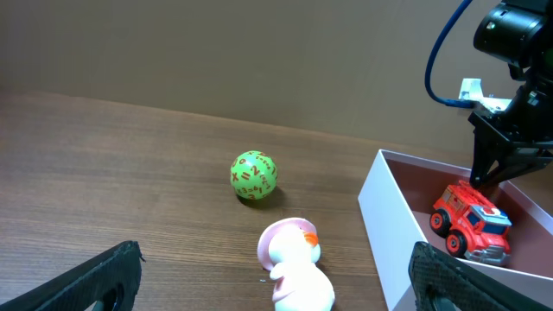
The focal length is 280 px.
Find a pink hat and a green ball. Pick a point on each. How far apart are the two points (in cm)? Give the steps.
Pink hat: pixel (300, 223), depth ≈ 29.5 cm
Green ball: pixel (254, 171), depth ≈ 35.2 cm
Gap across the image ≈ 7.4 cm
Depth gap = 35.2 - 29.5 = 5.7 cm
Total distance = sqrt(gap across the image^2 + depth gap^2) = sqrt(7.4^2 + 5.7^2) = 9.3 cm
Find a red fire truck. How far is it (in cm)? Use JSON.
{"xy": [469, 221], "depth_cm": 34.3}
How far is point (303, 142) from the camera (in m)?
0.576
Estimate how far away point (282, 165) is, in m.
0.482
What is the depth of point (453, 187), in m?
0.384
